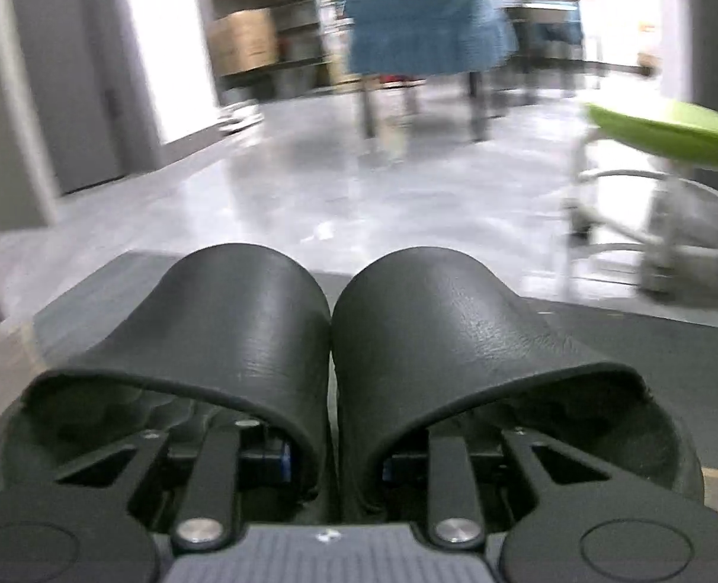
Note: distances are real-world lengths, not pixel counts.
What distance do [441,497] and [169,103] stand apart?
148.7 centimetres

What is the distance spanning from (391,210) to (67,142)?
125.3 cm

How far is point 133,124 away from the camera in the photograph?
48.33 inches

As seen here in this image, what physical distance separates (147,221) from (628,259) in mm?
854

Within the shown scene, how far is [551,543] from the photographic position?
0.05 m

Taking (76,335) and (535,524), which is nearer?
(535,524)

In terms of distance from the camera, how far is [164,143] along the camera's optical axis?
1264mm

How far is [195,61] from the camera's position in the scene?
1315 millimetres

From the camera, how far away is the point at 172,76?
48.53 inches

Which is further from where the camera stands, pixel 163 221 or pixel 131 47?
pixel 131 47

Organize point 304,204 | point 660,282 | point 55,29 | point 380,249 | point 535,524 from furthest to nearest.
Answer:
point 55,29
point 304,204
point 380,249
point 660,282
point 535,524

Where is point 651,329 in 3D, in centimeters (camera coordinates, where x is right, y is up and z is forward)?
(29.3, -3.5, 37.0)

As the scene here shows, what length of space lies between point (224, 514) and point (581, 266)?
52.9cm

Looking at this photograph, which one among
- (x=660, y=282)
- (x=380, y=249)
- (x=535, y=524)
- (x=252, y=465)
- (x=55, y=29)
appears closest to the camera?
(x=535, y=524)

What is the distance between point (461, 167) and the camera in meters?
0.85

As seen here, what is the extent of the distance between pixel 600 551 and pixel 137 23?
4.941 ft

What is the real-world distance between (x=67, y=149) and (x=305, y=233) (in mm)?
1175

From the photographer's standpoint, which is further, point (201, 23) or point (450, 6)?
point (201, 23)

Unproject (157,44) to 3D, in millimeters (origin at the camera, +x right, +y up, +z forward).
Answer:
(-628, 803, 1148)

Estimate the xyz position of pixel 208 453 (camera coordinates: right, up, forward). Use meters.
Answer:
(-0.028, -0.031, 0.076)

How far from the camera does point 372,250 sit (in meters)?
0.59

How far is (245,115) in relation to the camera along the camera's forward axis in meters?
1.62

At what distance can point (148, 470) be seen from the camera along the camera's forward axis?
0.07 metres
